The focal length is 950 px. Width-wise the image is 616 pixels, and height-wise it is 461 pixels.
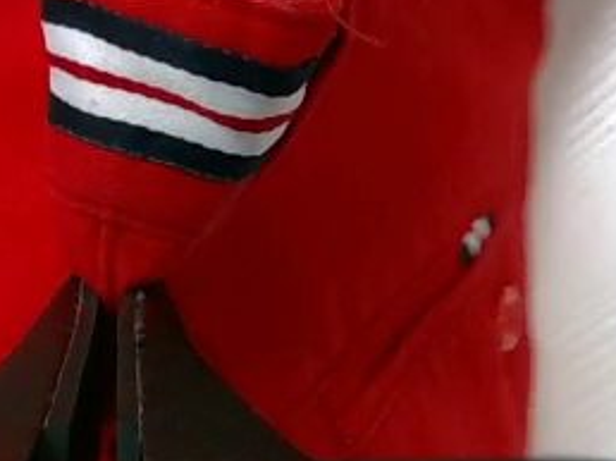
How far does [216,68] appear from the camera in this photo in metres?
0.12

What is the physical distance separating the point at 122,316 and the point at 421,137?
17.3 centimetres

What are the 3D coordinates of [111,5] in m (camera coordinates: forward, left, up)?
(0.119, 0.025, 0.029)

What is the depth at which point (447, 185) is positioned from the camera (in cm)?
28.4

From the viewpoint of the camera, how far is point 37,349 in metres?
0.11

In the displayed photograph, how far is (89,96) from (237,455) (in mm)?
62

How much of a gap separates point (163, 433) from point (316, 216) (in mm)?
183

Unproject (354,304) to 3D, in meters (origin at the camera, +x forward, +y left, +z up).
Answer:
(0.270, -0.012, -0.020)

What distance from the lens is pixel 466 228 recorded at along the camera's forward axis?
28.5cm

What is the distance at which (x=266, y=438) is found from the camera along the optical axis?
8.6cm

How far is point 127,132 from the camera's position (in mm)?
126

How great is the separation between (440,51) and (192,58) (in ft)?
0.57

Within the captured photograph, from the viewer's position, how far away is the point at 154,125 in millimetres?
125

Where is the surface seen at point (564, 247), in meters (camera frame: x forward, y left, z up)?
(0.290, -0.073, -0.004)

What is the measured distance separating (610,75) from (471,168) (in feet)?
0.17

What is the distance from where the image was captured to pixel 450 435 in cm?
27.4

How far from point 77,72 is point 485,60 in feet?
0.62

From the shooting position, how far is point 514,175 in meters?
0.29
